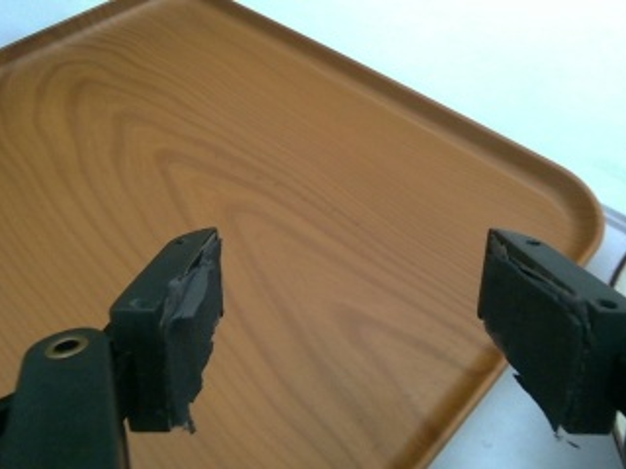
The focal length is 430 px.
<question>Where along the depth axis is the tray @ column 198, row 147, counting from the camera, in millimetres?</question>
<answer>243 mm.</answer>
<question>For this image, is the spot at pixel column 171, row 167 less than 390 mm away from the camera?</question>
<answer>Yes.</answer>
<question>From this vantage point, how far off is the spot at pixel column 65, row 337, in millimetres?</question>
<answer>67 mm.</answer>
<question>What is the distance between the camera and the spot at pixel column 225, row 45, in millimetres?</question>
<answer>304 mm.</answer>
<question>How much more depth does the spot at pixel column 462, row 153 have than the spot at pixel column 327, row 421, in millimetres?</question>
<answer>71 mm.</answer>
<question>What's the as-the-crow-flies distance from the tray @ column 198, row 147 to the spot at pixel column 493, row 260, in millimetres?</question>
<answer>192 mm.</answer>
